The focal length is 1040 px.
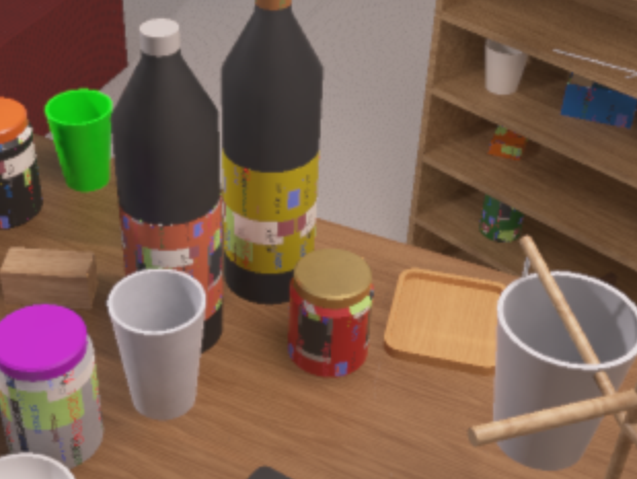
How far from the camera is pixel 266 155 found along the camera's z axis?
89.5cm

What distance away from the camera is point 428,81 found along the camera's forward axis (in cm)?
216.8

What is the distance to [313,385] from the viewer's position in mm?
923

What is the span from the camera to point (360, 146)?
9.595ft

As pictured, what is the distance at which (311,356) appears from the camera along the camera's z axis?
91.2 centimetres

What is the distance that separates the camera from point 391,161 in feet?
9.429

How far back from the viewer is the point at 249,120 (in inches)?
34.52

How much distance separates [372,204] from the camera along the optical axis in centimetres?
271.6
